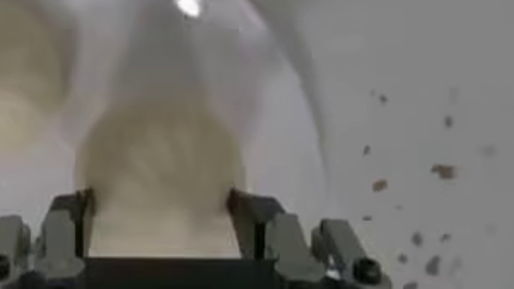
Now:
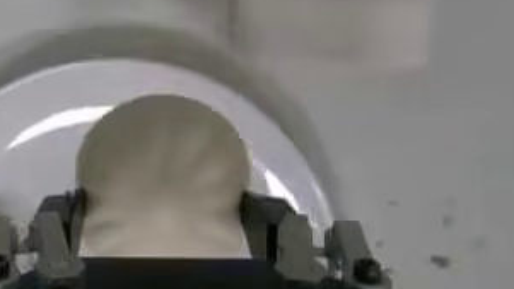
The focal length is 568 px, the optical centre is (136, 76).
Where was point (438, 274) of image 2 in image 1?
[440, 186]
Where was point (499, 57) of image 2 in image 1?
out of view
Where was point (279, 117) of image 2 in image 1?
out of view
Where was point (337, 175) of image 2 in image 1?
[312, 61]
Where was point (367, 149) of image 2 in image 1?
[351, 28]
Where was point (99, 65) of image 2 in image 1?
out of view
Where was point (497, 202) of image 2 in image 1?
[512, 97]
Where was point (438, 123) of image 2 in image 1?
out of view
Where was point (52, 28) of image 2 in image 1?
out of view
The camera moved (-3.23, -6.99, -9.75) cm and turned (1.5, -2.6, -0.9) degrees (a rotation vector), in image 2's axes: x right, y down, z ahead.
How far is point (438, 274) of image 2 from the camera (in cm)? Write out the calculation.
In image 1: (440, 186)
Lens distortion: small
With the camera's turn undone = (440, 186) rotated by (-1.5, 2.6, 0.9) degrees = (474, 210)
Shift in y = 210 - 274 = -64 px
Pixels from centre = 210 - 76 = 134 px
Depth = (focal length * move down - pixels from centre * move ahead) / shift = (568 * (-6.99) - 134 * (-9.75)) / (-64) = (-3970.32 - (-1306.5)) / (-64) = -2663.82 / (-64) = 41.6 cm
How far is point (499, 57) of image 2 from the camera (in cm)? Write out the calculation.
In image 1: out of view, so can't triangulate
Estimated depth ~ 42.2 cm
